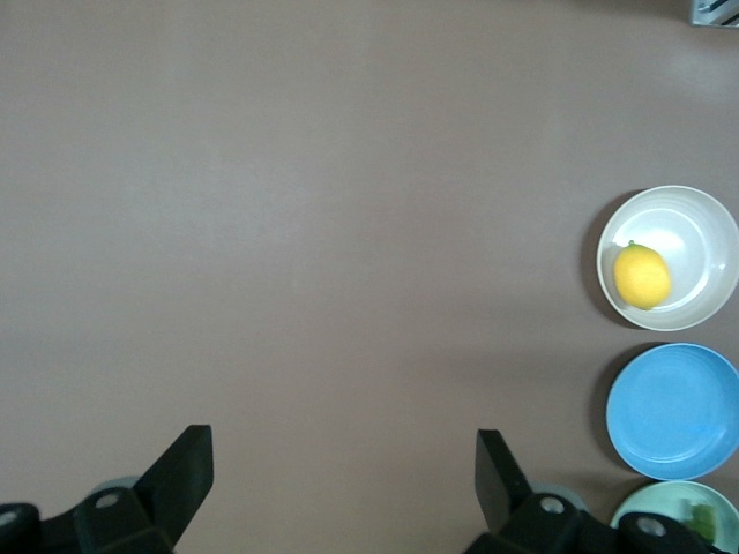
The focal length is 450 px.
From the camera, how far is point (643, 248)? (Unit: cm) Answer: 58.4
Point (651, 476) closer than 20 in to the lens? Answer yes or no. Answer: no
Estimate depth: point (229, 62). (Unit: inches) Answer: 23.5
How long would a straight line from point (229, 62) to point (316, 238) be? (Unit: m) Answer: 0.262
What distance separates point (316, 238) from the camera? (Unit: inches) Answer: 24.3
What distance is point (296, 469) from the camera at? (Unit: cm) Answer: 64.2
